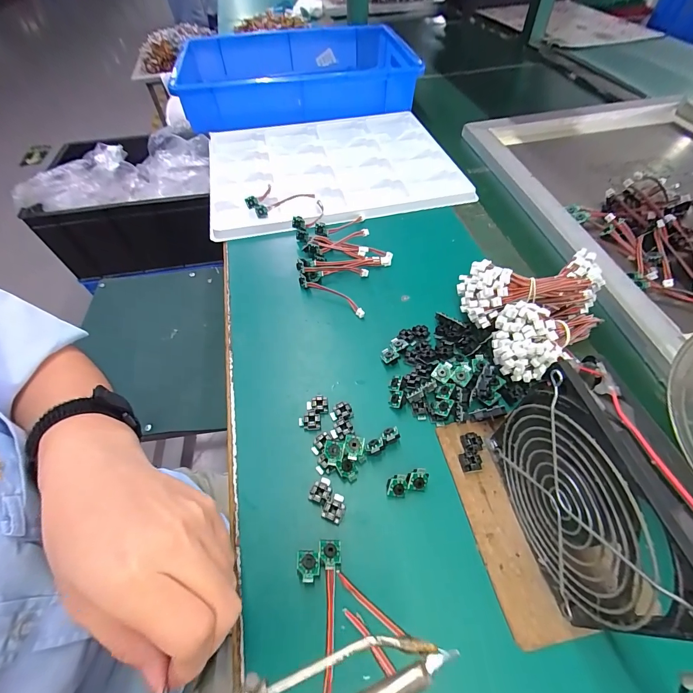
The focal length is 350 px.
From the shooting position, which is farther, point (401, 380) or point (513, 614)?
point (401, 380)

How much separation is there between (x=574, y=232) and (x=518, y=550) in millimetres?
382

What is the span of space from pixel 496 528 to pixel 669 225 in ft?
1.334

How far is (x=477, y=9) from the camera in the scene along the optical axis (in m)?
1.133

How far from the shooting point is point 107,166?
3.096ft

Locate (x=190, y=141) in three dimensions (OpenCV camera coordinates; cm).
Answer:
(-45.2, -59.5, 100.9)

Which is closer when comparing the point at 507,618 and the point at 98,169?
the point at 507,618

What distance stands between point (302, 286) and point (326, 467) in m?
0.201

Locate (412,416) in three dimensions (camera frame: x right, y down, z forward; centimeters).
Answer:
(5.7, 6.0, 29.7)

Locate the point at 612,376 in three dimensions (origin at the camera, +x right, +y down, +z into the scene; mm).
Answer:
(136, 16, 178)

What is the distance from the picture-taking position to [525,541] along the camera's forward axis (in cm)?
23.9

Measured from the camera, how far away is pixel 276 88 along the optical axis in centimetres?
57.5

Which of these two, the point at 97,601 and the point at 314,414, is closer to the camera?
the point at 97,601

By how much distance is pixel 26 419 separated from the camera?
23.6cm

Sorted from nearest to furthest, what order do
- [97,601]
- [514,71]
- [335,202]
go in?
1. [97,601]
2. [335,202]
3. [514,71]

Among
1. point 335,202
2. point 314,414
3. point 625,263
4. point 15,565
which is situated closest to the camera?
point 15,565

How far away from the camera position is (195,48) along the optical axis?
2.287 feet

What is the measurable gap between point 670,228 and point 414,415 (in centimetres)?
38.7

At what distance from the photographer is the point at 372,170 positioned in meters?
0.554

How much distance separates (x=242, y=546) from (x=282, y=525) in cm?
2.9

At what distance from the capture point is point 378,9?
3.796 ft

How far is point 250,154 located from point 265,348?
386 millimetres

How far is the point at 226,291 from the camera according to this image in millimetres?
391
